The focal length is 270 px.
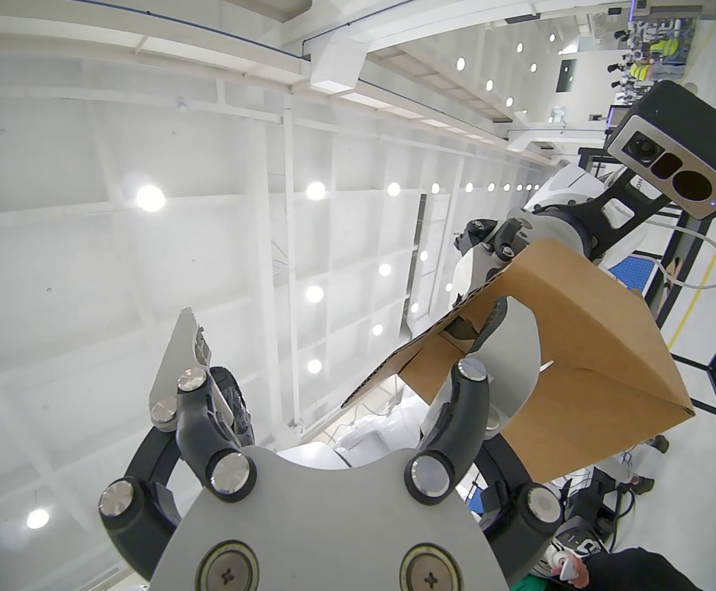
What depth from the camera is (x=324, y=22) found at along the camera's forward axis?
266.3 cm

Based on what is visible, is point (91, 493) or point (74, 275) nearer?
point (74, 275)

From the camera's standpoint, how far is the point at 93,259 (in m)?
2.486

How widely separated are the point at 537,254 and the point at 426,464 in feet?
0.412

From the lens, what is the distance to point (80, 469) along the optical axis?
2.769 m

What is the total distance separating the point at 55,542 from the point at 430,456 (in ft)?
17.737

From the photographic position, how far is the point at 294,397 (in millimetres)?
4337

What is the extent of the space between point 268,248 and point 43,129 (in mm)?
2253

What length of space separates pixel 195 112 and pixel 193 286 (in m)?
1.878

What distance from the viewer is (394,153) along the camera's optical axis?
171.17 inches

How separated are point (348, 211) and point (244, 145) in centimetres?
166.7

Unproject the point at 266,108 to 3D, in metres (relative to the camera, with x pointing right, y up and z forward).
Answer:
(-1.072, 2.124, 2.968)

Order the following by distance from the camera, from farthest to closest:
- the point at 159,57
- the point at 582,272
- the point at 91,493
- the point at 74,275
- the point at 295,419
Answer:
the point at 295,419 > the point at 91,493 > the point at 74,275 > the point at 159,57 > the point at 582,272

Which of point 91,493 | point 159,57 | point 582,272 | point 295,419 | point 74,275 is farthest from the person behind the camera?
point 295,419

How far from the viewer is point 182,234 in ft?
9.440

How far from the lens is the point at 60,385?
2554mm

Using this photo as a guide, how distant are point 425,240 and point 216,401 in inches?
227.14

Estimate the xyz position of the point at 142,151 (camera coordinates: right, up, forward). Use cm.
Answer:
(-210.3, 138.2, 241.3)

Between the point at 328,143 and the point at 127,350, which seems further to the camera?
the point at 328,143

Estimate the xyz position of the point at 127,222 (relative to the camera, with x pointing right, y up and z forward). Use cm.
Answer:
(-234.5, 72.2, 253.6)

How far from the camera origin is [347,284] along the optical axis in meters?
4.559

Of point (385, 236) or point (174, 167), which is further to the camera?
point (385, 236)

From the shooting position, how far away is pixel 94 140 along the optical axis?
7.097 ft
